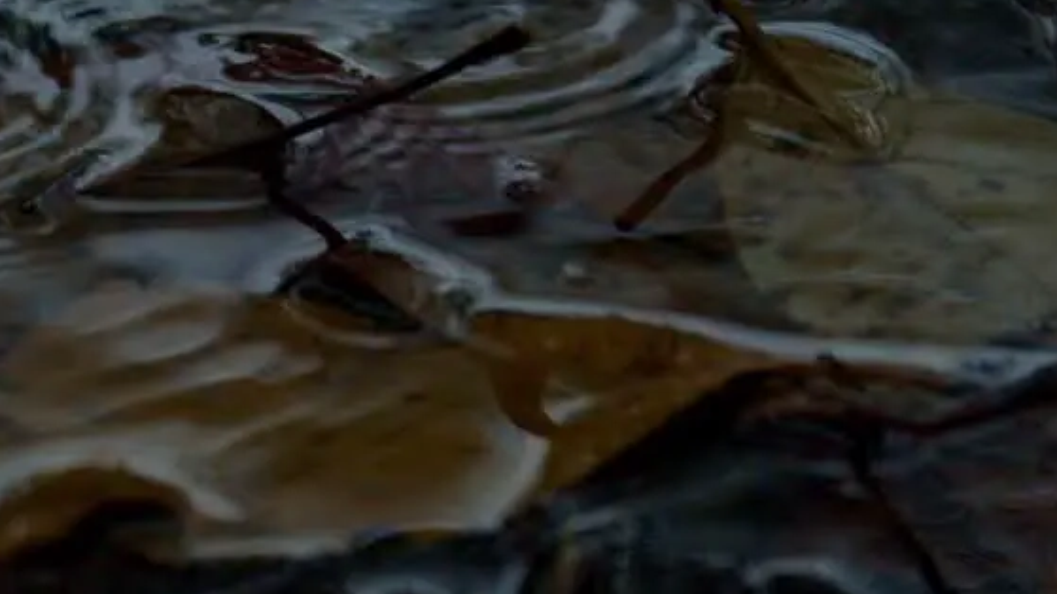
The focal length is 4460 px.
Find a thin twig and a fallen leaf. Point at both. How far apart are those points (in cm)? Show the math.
Thin twig: at (362, 104), depth ≈ 37.5 cm
Fallen leaf: at (267, 426), depth ≈ 34.6 cm
Offset across the image ≈ 2.6 cm
Depth offset = 37.5 − 34.6 = 2.9 cm
Distance = √(offset across the image² + depth offset²) = √(2.6² + 2.9²) = 3.9 cm
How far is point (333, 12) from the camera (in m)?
0.40
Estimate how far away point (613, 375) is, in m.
0.35
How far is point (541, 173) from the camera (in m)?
0.37
